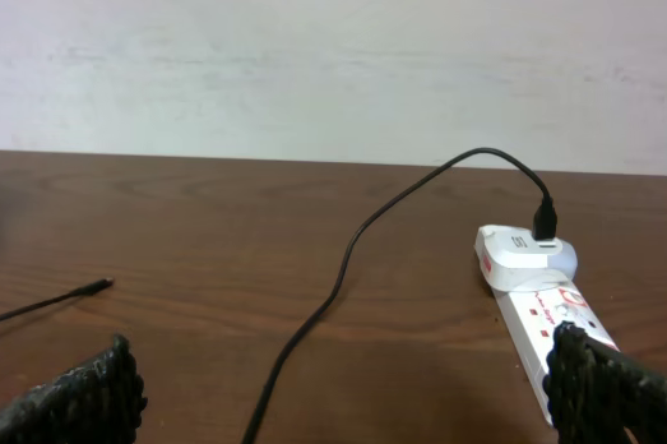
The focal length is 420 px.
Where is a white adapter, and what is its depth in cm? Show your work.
Pixel: (526, 266)
Opposite edges: (508, 328), (581, 296)
Apparent size = sqrt((581 - 508)^2 + (328 - 296)^2) = 80 px
Physical size ≈ 6.6 cm
Depth = focal length * physical size / apparent size = 420 * 6.6 / 80 = 34.6 cm
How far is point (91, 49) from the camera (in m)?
0.560
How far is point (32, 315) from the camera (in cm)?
34.3
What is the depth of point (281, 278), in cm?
38.9
